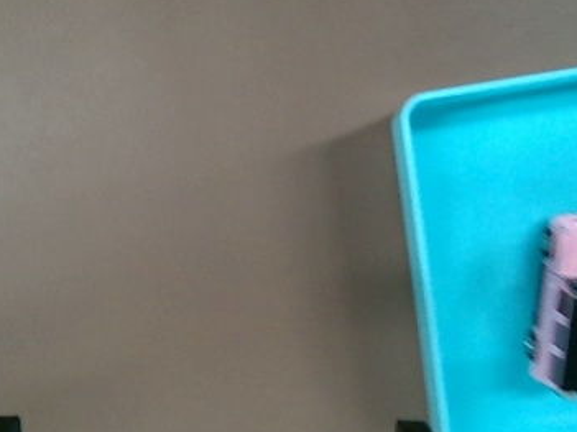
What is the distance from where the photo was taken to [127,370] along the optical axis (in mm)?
503

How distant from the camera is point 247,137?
47.6cm

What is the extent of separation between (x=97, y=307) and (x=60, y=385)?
0.073 metres

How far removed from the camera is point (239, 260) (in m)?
0.490

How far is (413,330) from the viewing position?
499 mm

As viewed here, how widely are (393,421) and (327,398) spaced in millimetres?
55

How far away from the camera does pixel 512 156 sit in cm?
47.8

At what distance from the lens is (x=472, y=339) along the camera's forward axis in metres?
0.500

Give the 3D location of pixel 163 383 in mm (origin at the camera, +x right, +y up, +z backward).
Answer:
(-100, -133, -504)

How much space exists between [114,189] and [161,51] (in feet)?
0.362

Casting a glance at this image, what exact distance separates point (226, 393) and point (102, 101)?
9.72 inches

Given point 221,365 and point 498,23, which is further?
point 221,365

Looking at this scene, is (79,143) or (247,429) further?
(247,429)

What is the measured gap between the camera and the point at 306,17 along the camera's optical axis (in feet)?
1.518

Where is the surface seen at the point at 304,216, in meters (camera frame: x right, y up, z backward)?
(0.012, 0.000, -0.485)

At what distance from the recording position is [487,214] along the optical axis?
485mm

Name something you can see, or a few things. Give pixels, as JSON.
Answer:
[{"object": "turquoise bin", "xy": [420, 283]}]
